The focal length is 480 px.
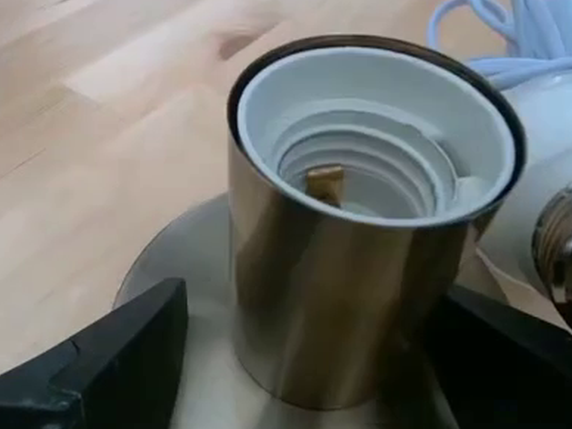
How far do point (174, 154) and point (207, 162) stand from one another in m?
0.012

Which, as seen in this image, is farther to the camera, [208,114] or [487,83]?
[208,114]

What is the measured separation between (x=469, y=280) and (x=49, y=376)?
10.9cm

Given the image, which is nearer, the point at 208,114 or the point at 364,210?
the point at 364,210

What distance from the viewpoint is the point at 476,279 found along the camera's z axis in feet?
0.438

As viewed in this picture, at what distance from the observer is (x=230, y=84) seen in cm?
19.9

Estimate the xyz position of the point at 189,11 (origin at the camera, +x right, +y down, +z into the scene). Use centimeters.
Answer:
(-4.9, -10.2, 23.9)

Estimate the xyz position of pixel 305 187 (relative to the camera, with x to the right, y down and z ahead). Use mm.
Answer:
(4, -5, 95)

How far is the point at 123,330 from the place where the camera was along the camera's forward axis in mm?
74

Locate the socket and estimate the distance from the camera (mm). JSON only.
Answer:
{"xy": [369, 232], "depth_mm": 64}

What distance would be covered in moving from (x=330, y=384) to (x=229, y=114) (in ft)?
0.189

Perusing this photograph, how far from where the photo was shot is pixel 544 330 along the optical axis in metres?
0.079

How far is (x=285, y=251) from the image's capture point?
2.84 inches

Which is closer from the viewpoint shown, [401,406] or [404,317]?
[404,317]

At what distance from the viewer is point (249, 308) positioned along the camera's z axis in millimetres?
91

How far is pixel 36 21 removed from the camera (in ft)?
0.726

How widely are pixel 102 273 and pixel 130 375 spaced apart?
0.068 m

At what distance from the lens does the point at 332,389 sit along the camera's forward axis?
0.323 feet
